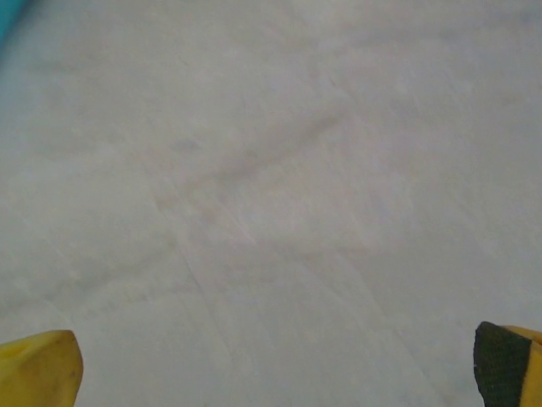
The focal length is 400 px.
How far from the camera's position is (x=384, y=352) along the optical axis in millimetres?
142

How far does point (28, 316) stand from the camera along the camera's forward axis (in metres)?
0.17

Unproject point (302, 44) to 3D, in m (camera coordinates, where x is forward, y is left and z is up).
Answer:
(0.228, -0.018, 0.091)

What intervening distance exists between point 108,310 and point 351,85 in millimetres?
157

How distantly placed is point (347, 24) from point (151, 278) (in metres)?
0.18

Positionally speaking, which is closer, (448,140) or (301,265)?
(301,265)

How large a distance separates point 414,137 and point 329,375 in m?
0.11

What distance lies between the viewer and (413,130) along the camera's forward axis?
0.19 m

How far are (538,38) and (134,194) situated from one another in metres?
0.22

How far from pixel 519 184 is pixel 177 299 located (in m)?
0.15

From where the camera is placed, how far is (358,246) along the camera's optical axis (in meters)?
0.16

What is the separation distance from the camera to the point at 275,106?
0.21m

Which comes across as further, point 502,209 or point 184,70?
point 184,70

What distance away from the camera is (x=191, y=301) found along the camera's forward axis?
0.16 meters

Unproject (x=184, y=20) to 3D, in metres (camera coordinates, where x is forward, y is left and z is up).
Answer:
(0.254, 0.055, 0.117)

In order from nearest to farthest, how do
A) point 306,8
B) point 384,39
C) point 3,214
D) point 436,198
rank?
point 436,198 → point 3,214 → point 384,39 → point 306,8

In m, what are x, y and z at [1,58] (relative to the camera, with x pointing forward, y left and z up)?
(0.257, 0.175, 0.094)

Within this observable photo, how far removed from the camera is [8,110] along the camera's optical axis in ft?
0.76

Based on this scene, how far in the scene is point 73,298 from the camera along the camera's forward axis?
16.7 cm

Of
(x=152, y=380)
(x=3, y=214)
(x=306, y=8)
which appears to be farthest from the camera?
(x=306, y=8)

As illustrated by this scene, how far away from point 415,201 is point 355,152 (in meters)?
0.04

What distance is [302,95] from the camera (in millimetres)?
209

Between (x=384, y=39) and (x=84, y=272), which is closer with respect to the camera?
(x=84, y=272)
